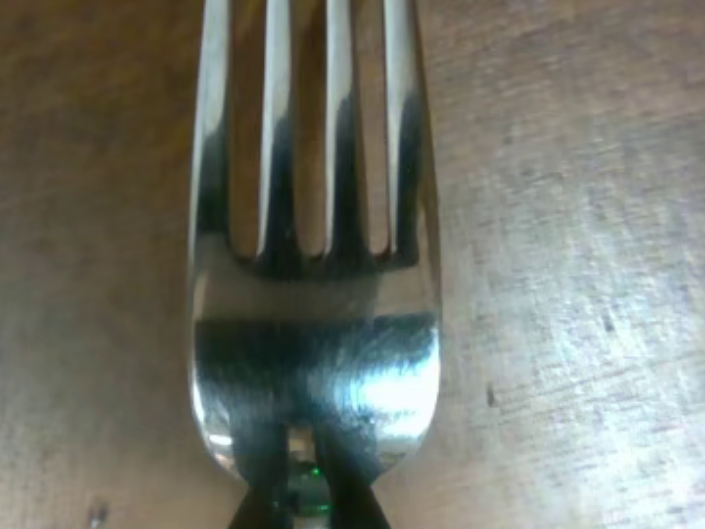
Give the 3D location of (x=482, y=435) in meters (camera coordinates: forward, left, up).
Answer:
(0.102, -0.020, -0.027)

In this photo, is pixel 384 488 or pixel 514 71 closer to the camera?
pixel 514 71

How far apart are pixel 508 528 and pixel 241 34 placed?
0.092 meters

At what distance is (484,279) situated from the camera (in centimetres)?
8.8

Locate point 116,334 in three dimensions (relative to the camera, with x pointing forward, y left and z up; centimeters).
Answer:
(8.7, 3.3, -1.0)

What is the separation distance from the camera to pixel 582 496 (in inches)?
4.34

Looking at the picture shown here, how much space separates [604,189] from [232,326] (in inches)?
1.98

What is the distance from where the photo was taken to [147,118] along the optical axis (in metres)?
0.073

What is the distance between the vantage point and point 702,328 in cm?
9.6

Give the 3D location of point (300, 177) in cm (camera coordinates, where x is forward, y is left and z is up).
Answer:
(7.5, 0.6, 1.0)

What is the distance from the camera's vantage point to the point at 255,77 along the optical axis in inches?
2.81

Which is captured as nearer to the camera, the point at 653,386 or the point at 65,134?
the point at 65,134

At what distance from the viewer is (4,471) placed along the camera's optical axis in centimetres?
9.6

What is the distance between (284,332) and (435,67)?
36 millimetres

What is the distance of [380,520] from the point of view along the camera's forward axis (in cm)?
7.7

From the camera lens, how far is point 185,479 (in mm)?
100

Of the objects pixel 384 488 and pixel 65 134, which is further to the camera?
pixel 384 488

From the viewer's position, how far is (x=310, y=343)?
7.8 centimetres

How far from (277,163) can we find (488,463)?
62 millimetres

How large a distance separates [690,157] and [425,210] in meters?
0.035

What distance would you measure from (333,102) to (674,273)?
54 mm
